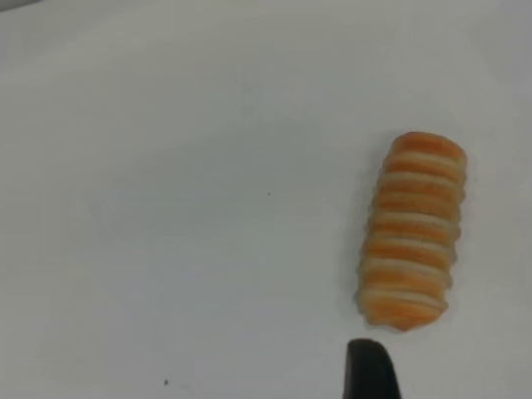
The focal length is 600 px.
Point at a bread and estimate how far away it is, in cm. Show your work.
Location: (413, 229)
Opposite edges: (396, 329), (428, 134)
Apparent size = √((428 - 396)² + (329 - 134)²) = 198 px
Physical size ≈ 14.7 cm
Distance = focal length · physical size / apparent size = 600 · 14.7 / 198 = 44.5 cm
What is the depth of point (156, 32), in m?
0.550
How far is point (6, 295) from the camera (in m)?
0.481
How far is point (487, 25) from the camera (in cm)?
52.0
